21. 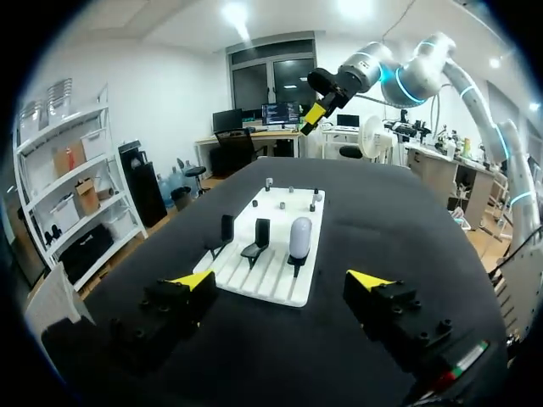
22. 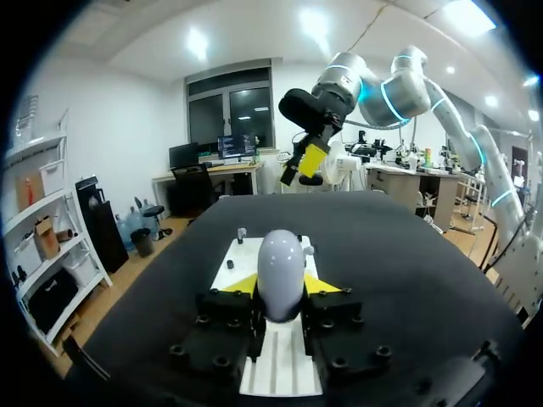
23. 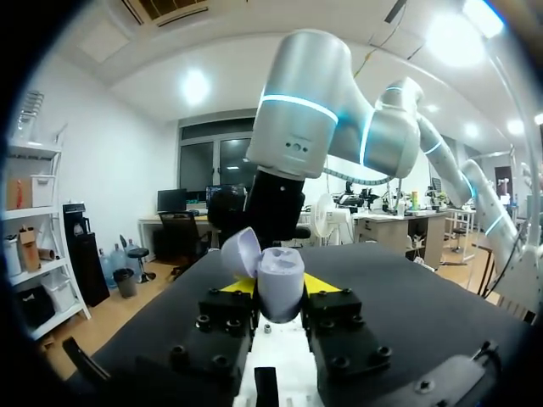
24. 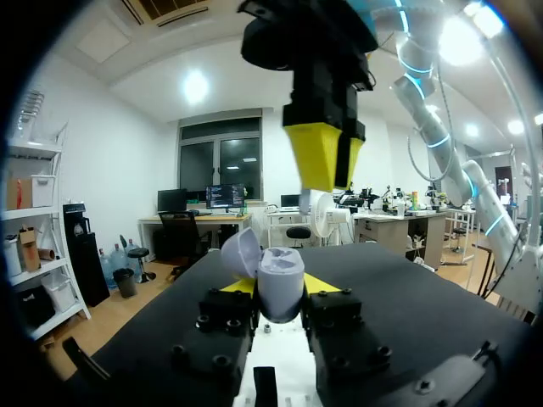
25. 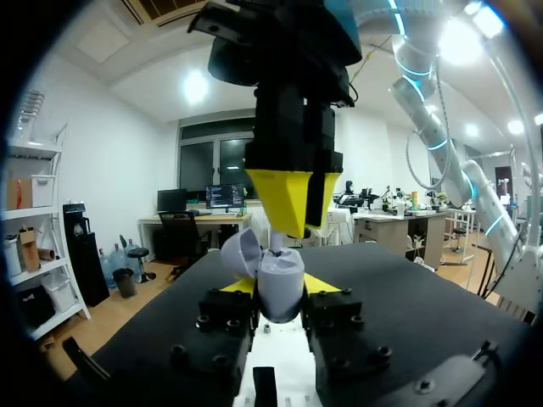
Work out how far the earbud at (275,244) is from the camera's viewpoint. 0.10 meters
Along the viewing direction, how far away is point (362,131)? 2.59 meters
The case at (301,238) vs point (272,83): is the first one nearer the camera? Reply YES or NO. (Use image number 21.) YES
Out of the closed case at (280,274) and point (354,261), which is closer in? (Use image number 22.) the closed case at (280,274)
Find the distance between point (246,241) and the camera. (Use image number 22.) 0.36 meters
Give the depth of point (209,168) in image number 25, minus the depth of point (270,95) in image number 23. 2.81 meters
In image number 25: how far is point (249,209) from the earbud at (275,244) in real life 2.70 meters
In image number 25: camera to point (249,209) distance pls 2.76 meters
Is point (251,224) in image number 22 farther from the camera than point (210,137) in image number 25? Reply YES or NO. NO
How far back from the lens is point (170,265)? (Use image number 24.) 2.19 meters
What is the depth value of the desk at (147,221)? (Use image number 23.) 2.03 meters
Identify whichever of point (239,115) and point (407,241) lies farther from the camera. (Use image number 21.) point (239,115)
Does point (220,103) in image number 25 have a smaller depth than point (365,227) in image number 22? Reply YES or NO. NO
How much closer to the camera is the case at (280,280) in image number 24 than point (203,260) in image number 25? 0.46 meters
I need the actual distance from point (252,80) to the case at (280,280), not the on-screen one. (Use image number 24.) 2.51 meters
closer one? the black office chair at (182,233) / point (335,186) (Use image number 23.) the black office chair at (182,233)
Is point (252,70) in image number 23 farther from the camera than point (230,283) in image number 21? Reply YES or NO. YES
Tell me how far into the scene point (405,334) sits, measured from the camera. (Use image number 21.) 0.04 meters
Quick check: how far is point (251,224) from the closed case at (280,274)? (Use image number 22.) 0.38 meters
